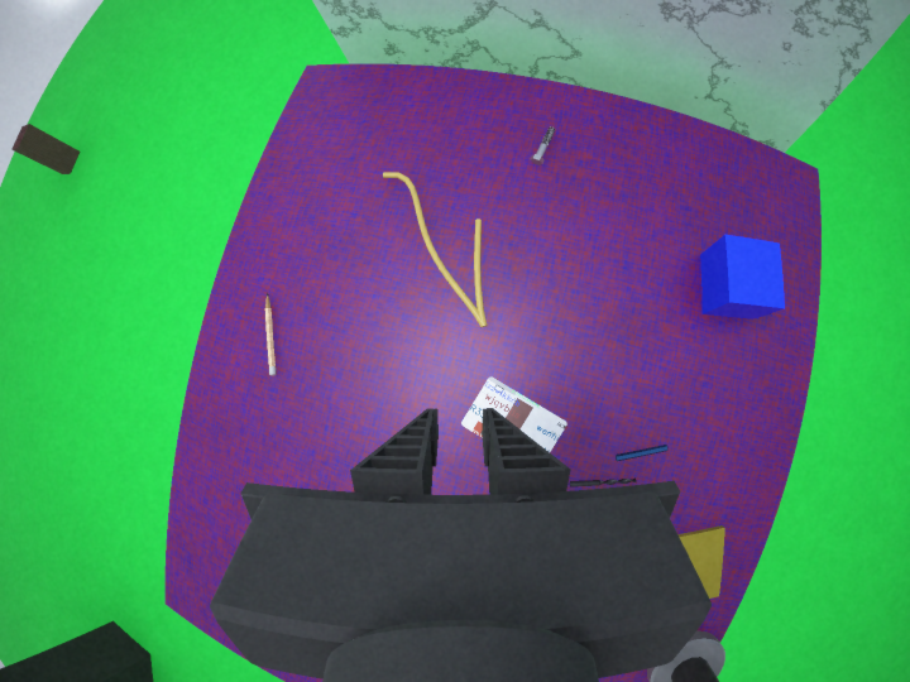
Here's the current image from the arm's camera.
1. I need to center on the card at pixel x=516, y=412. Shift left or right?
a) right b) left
a
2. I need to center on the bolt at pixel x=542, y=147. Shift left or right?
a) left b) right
b
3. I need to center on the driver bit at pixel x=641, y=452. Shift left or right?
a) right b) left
a
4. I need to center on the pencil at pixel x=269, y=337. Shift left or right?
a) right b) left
b
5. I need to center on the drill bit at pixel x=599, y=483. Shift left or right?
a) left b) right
b
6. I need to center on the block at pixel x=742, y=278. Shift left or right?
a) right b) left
a
